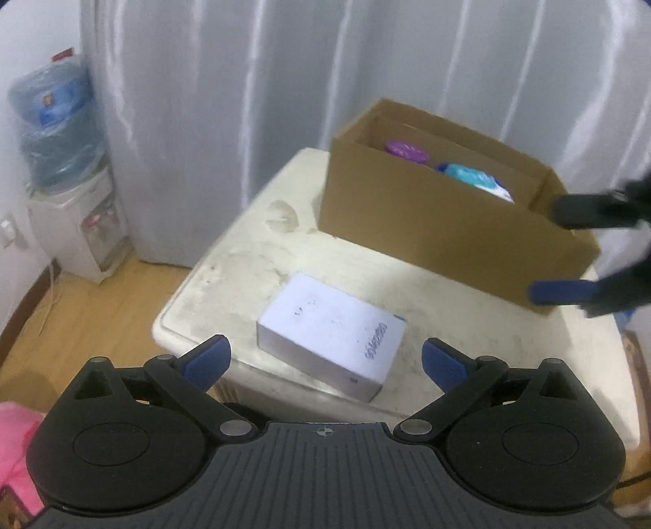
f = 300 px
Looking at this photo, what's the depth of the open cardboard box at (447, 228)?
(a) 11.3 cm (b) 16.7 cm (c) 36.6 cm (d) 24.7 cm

(d) 24.7 cm

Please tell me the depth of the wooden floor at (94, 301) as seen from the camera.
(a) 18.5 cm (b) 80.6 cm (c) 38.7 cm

(b) 80.6 cm

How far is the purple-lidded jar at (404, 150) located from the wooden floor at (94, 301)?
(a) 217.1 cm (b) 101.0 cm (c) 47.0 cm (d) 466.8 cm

(b) 101.0 cm

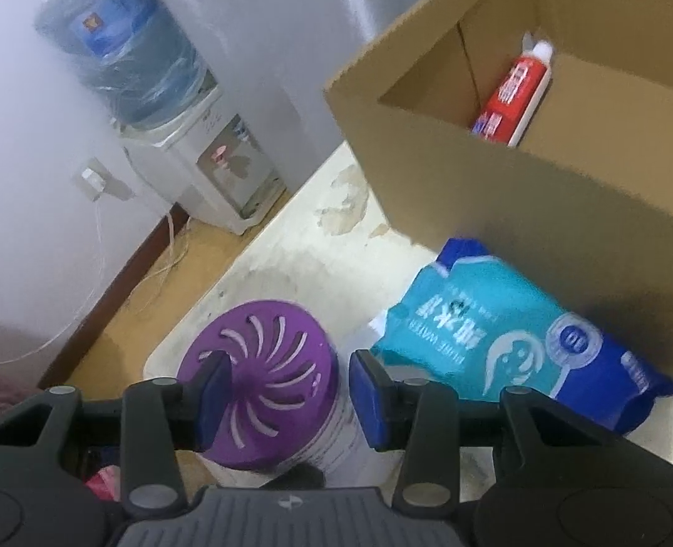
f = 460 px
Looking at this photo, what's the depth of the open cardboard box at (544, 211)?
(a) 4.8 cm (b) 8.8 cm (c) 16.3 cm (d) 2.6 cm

(c) 16.3 cm

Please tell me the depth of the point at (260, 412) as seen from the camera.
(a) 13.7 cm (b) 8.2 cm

(a) 13.7 cm

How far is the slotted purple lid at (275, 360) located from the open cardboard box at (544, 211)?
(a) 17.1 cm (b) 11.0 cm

(b) 11.0 cm

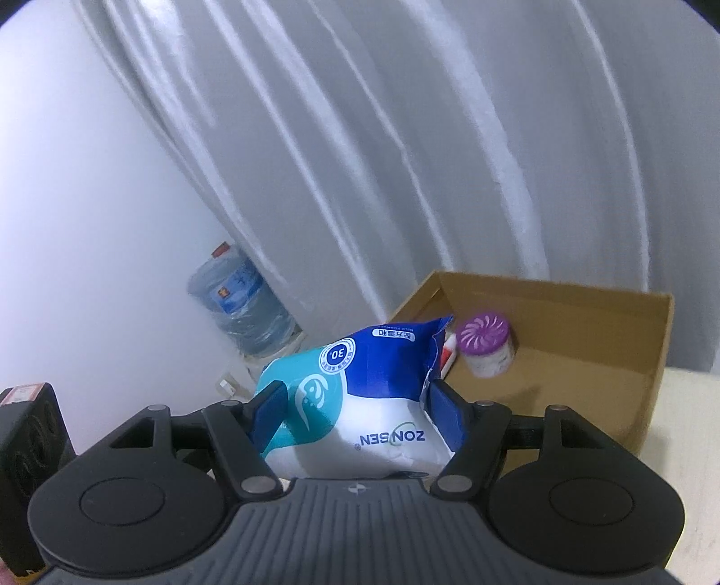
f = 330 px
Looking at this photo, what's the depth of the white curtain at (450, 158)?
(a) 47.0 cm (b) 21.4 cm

(a) 47.0 cm

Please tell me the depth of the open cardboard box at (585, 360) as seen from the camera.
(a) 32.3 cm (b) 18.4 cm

(a) 32.3 cm

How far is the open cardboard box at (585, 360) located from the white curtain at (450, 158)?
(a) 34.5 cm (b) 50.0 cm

(a) 34.5 cm

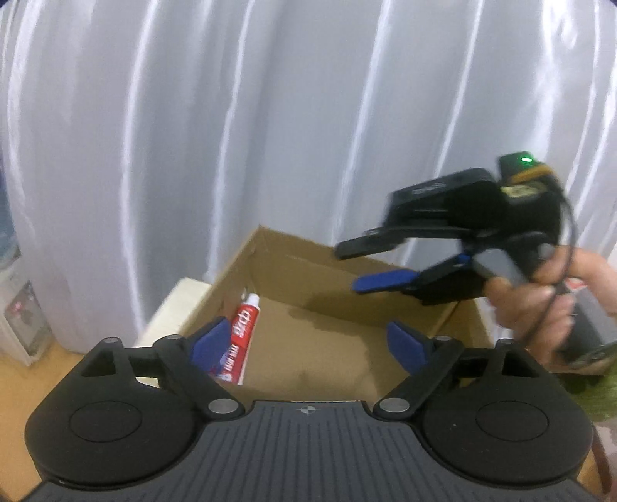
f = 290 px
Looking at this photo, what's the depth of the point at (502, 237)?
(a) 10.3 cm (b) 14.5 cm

(b) 14.5 cm

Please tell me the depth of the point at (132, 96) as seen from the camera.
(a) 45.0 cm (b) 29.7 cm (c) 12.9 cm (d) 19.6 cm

(b) 29.7 cm

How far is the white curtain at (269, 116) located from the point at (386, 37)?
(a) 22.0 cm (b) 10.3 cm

(a) 22.0 cm

